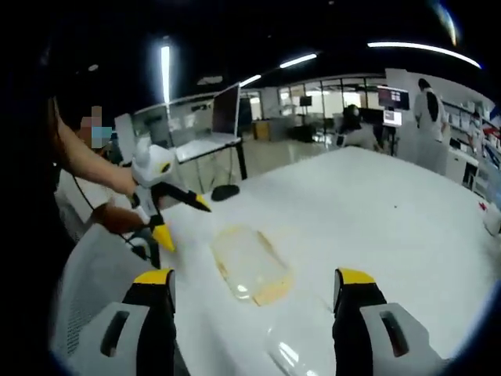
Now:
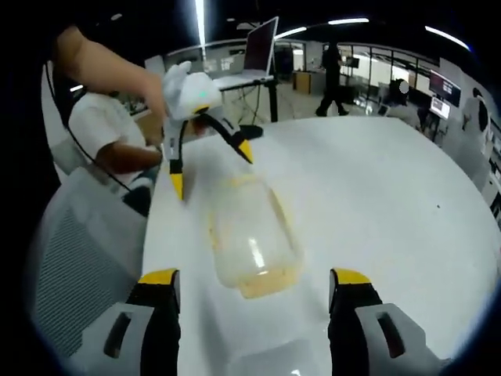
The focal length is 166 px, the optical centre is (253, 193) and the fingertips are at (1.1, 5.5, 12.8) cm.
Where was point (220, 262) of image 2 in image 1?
[231, 287]
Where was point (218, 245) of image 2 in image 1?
[227, 275]
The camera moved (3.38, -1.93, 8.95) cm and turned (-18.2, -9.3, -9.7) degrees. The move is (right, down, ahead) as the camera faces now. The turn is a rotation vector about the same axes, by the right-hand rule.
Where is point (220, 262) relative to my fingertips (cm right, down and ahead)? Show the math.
Same point in image 1: (231, 287)
Lens distortion: too large to triangulate
Depth by eye ~ 20.1 cm
Right of the camera ~ -4.3 cm
Down from the camera ~ 9.0 cm
From the fingertips = (right, down, depth) - fingertips = (-4.3, 9.0, 20.1) - (1.1, 5.5, 12.8) = (-5.4, 3.5, 7.3) cm
Between the fingers? no
